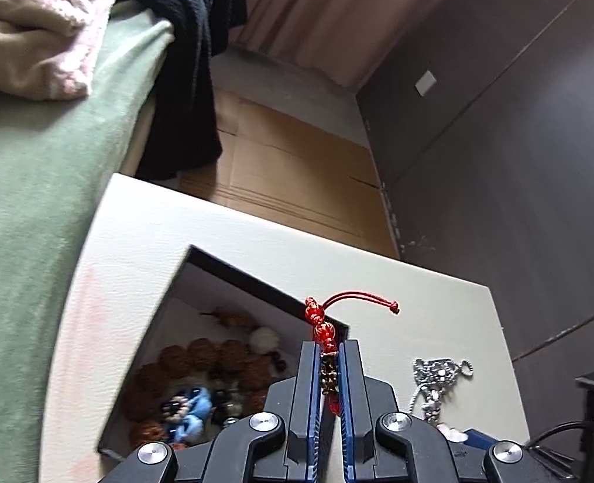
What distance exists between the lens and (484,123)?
90.0 cm

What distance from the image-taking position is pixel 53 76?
0.788ft

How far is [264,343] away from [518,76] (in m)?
1.023

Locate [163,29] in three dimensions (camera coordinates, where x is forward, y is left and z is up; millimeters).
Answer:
(424, 195, 301)

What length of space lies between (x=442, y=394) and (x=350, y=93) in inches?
62.69

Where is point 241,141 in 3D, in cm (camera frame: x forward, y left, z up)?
(106.7, 17.1, 30.6)

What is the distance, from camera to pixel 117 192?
24.4cm

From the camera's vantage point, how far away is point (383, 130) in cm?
137.0

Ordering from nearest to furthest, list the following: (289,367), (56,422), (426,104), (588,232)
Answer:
(56,422) → (289,367) → (588,232) → (426,104)

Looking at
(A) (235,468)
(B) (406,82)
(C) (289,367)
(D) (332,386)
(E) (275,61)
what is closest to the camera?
(A) (235,468)

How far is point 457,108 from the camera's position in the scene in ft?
3.330

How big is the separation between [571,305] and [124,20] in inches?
36.19

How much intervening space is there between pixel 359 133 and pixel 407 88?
11.07 inches

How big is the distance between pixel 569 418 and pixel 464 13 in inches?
53.16

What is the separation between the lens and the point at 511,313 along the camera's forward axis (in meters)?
0.695

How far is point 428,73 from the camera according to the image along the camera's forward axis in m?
1.187

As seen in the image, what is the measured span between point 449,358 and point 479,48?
1.100 metres

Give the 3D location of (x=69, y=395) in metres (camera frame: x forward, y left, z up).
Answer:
(0.154, 0.126, -0.081)

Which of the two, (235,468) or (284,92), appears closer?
(235,468)

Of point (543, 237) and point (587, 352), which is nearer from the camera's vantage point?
point (587, 352)

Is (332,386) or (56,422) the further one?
(56,422)

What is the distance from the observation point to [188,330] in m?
0.196

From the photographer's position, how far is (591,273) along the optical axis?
536 mm
